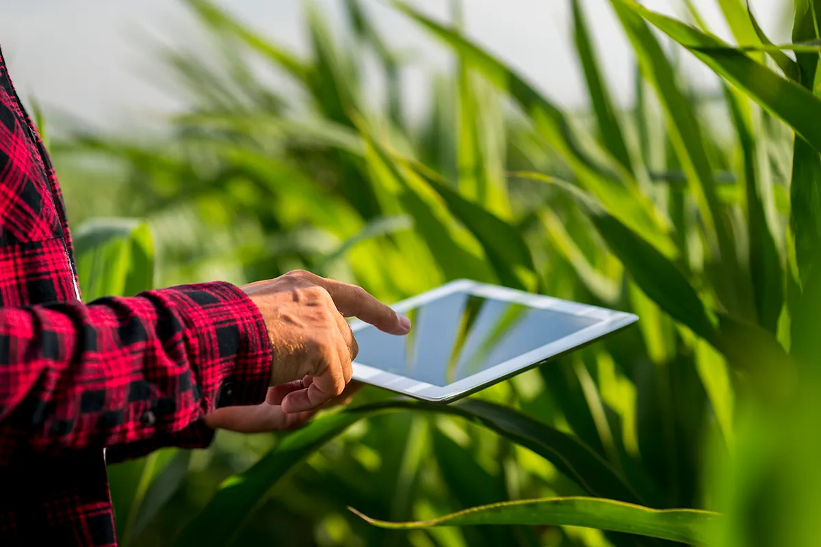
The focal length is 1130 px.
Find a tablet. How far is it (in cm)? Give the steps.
Pixel: (473, 338)
Endpoints: (353, 363), (636, 316)
Size in the image = √((636 - 353)² + (363 - 316)²) = 287 px
Real size ≈ 25.3 cm
Depth = focal length · real size / size in the image = 1130 · 25.3 / 287 = 99.6 cm
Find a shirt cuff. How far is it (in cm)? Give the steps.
Pixel: (226, 345)
Endpoints: (208, 283), (243, 404)
Size in the image = √((243 - 208)² + (404 - 283)²) = 126 px
Real size ≈ 9.0 cm
Depth = focal length · real size / size in the image = 1130 · 9.0 / 126 = 80.7 cm
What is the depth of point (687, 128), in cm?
107.4
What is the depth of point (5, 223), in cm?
81.3
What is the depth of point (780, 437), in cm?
66.6
